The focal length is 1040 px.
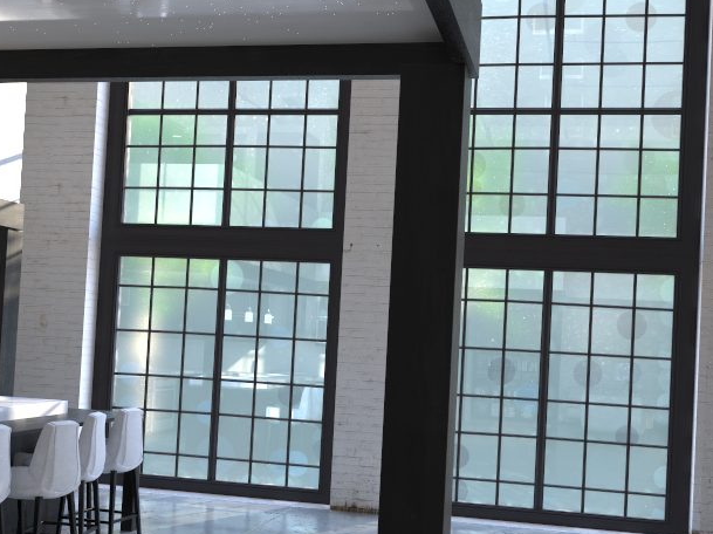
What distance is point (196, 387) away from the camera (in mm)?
9762

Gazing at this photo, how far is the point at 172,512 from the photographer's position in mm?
8488

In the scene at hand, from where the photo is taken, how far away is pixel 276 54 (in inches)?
109

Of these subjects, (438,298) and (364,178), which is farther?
(364,178)

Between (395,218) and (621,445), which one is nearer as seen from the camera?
(395,218)

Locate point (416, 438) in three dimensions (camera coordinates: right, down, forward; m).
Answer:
(0.14, 0.41, 2.49)

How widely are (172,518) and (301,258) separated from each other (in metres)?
2.67

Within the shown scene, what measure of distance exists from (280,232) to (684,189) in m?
3.58

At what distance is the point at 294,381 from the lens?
957cm

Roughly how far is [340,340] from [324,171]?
162 centimetres

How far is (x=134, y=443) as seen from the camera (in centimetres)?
722

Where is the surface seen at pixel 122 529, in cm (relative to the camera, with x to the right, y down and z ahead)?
(-174, 195, 760)

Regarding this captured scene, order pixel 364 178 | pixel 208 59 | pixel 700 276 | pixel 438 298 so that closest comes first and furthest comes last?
pixel 438 298, pixel 208 59, pixel 700 276, pixel 364 178

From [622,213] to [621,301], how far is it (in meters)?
0.76

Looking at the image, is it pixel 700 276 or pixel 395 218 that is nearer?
pixel 395 218

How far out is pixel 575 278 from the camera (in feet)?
29.9

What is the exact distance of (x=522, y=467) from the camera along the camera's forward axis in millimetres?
9077

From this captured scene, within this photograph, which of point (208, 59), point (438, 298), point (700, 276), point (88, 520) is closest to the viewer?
point (438, 298)

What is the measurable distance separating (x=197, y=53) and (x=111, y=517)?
16.3 ft

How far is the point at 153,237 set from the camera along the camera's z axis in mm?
9910

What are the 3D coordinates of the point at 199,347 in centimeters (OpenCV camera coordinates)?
(-149, 76, 979)

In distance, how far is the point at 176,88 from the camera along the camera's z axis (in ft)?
32.9

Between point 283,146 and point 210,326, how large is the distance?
183cm
